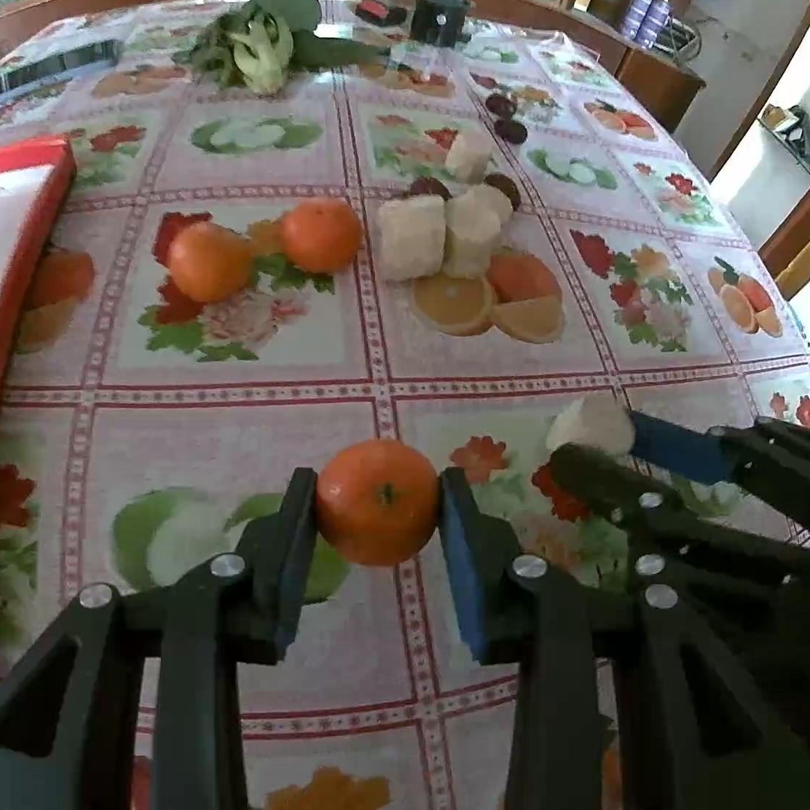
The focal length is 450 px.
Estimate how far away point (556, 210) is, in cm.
26.7
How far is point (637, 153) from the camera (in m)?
0.346
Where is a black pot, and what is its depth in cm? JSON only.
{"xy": [441, 17], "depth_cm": 37.9}
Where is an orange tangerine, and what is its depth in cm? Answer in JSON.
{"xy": [377, 501], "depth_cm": 10.1}
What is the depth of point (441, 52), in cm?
40.0
